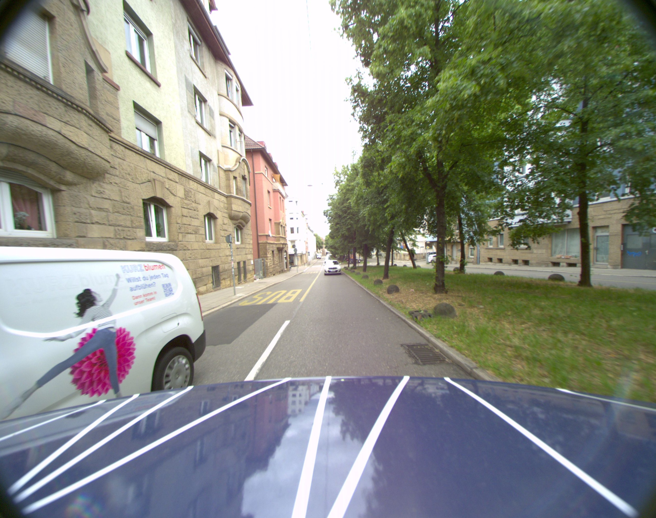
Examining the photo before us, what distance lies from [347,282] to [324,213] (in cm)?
1736

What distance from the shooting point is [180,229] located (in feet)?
33.3

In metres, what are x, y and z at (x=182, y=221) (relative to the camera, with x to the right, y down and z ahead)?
(-6.56, -1.81, 10.30)

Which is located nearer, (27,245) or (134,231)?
(27,245)

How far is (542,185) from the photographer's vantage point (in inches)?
267

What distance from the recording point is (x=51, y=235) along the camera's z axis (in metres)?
5.59

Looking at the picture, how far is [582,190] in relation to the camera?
6508 millimetres

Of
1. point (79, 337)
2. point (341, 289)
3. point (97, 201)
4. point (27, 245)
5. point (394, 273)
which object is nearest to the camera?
point (79, 337)

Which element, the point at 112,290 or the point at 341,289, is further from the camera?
the point at 341,289

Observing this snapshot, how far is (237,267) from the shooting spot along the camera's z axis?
16.2m

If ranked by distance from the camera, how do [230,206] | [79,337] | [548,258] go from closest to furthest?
[79,337], [230,206], [548,258]

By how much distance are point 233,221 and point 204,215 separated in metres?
3.55

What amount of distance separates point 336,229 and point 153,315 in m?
18.1

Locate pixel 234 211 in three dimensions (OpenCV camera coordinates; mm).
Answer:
(-6266, -3326, 15275)

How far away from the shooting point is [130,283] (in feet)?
7.81

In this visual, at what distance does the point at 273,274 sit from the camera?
2638cm

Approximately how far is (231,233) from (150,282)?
544 inches

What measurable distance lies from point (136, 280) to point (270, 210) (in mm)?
25630

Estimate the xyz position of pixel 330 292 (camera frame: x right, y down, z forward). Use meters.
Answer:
(0.08, 1.57, 11.65)

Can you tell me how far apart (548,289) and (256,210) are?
919 inches

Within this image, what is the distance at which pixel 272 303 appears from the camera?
968 centimetres

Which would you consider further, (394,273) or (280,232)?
(280,232)

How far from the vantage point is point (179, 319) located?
2.87m
